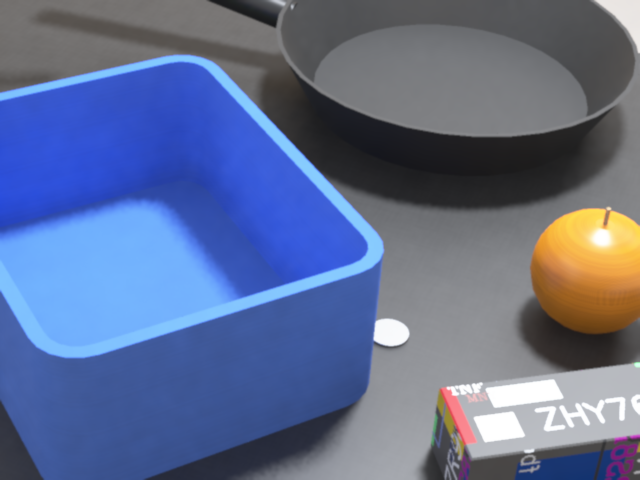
Guess how far the coin located at column 390, row 333 is from the lens. -> Roughly 739 mm.
Guess how far the surface at column 166, row 192 is from the lens. -> Roughly 828 mm.
Guess how far the surface at column 191, row 104 is from the lens. -> Roughly 805 mm.
